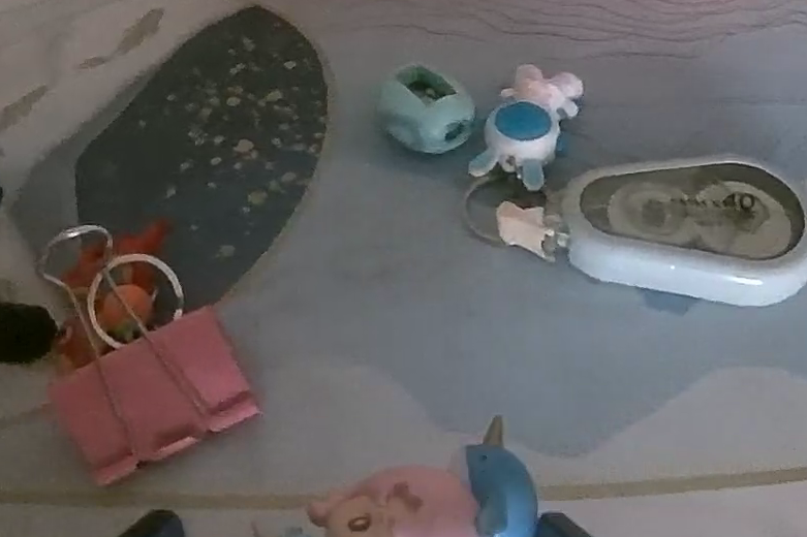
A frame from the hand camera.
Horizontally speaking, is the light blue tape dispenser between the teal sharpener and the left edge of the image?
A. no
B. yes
A. no
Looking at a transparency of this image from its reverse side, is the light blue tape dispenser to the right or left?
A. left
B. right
A. left
